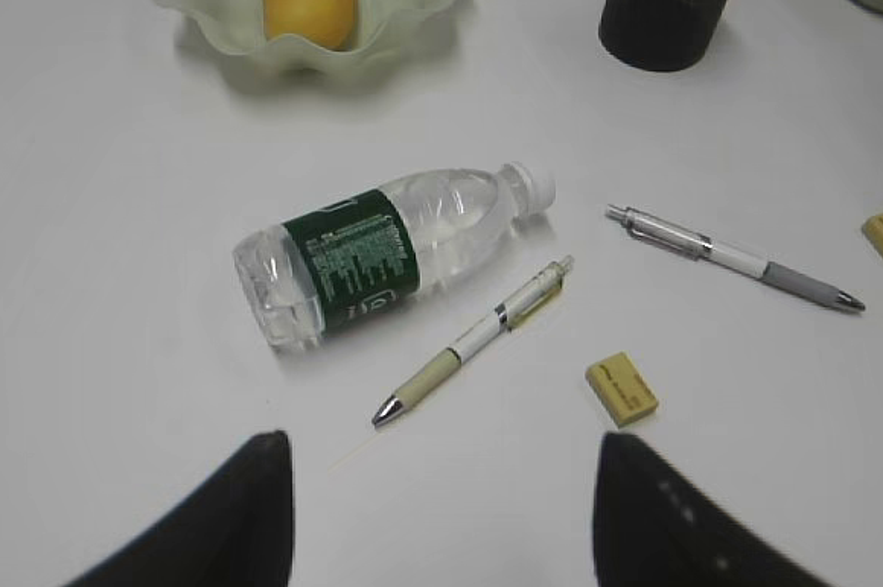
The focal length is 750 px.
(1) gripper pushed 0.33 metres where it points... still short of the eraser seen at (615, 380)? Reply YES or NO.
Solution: NO
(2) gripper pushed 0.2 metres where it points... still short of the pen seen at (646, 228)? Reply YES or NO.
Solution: YES
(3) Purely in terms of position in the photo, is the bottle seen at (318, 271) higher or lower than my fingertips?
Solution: The bottle seen at (318, 271) is higher in the photo.
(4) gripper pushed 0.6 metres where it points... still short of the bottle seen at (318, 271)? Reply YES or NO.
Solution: NO
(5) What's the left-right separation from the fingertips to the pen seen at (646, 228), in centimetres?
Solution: Maybe 12.4 centimetres to the right.
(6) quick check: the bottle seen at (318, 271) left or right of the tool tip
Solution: It's left for the bottle seen at (318, 271).
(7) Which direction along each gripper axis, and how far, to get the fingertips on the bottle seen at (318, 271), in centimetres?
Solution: It's 5.5 centimetres to the left, 4.6 centimetres down and 23.6 centimetres forward.
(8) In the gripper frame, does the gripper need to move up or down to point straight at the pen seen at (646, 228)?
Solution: In the end effector's frame, the vertical direction toward the pen seen at (646, 228) is down.
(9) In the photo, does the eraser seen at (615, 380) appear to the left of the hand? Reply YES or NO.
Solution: NO
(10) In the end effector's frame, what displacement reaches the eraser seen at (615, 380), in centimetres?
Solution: In the end effector's frame, the offset from the fingertips to the eraser seen at (615, 380) is 9.1 centimetres to the right, 10.4 centimetres down and 23.4 centimetres forward.
